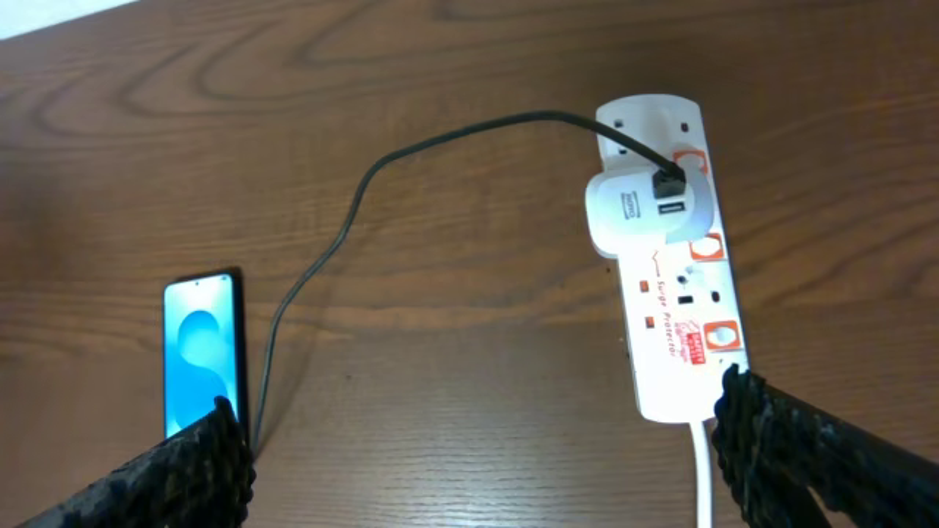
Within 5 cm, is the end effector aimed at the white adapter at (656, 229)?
Nope.
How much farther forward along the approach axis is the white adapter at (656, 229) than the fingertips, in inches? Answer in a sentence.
The fingertips would draw even with the white adapter at (656, 229) after a forward move of 7.0 in.
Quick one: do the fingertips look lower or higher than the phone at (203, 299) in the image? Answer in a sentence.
The fingertips are lower in the image.
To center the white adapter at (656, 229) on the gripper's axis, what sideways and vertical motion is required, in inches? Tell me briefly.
It's 4.2 in to the right and 0.9 in down.
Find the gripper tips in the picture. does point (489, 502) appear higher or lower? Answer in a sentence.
In the picture, point (489, 502) appears lower than the gripper tips.
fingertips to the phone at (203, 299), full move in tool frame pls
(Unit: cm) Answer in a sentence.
It's 22.0 cm to the left, 12.1 cm down and 27.2 cm forward.
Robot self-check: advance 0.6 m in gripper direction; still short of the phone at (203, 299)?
Nope.
